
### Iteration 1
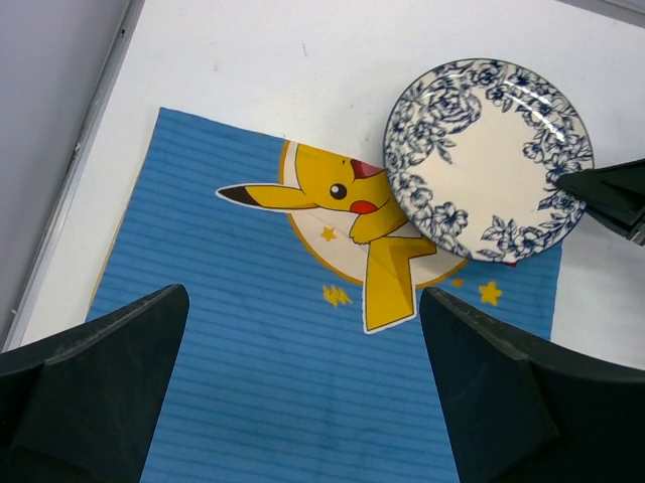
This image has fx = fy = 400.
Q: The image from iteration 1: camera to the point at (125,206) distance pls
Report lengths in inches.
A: 15.8 inches, roughly.

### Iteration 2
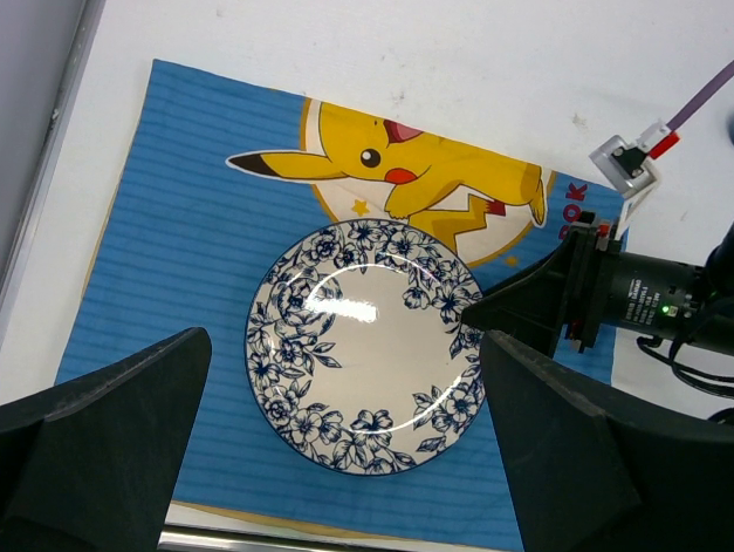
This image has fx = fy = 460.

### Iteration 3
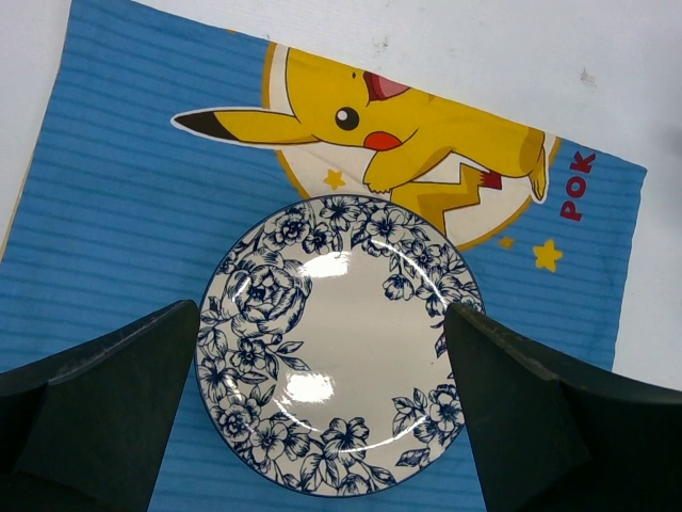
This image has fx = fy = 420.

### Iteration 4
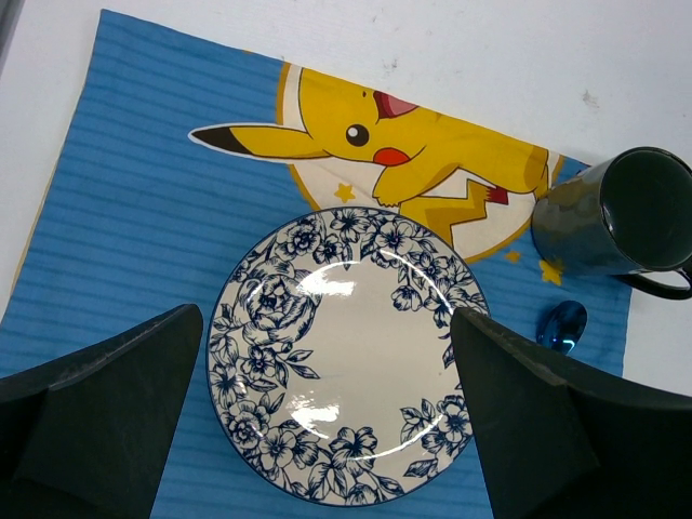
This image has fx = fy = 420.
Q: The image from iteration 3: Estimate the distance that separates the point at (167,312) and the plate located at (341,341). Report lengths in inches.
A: I'd say 7.7 inches.
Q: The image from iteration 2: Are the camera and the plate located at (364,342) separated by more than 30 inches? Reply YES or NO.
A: NO
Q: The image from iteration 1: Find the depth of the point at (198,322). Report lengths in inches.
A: Roughly 15.3 inches.
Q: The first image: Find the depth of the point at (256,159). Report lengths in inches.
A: It's roughly 16.9 inches from the lens.
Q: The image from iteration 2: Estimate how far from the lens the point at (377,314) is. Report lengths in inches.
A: I'd say 15.9 inches.
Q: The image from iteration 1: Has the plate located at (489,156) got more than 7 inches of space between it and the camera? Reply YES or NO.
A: YES
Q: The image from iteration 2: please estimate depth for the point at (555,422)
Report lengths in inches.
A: Around 3.6 inches.
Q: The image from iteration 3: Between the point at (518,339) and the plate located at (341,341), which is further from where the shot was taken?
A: The plate located at (341,341) lies farther out.
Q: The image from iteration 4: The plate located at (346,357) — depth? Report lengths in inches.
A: Estimated at 12.6 inches.
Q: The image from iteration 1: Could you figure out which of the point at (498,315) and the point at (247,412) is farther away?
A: Looks like the point at (498,315).
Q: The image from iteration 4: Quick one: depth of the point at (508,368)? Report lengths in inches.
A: The point at (508,368) sits about 3.9 inches away.
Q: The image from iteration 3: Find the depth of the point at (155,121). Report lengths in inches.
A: Roughly 11.8 inches.
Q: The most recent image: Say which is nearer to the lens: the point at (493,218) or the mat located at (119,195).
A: Pretty sure it's the mat located at (119,195).
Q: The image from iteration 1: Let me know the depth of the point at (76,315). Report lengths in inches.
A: Looks like 14.8 inches.
